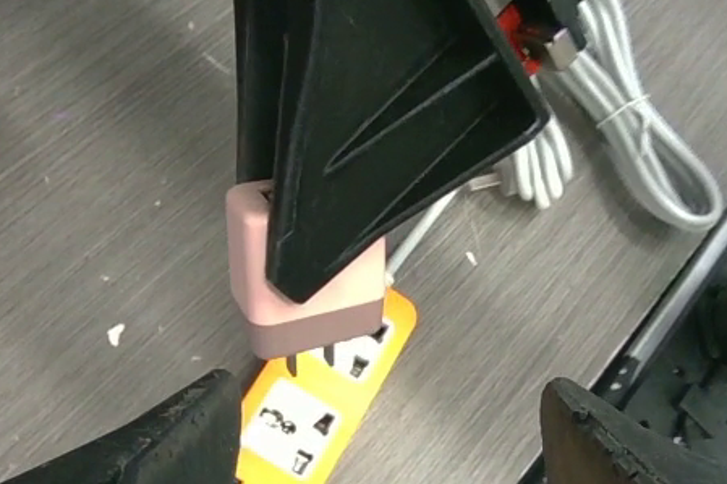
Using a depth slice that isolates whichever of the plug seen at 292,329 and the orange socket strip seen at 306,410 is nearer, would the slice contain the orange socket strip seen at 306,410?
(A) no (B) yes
(A)
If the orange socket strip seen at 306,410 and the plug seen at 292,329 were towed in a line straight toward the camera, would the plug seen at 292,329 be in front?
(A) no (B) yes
(B)
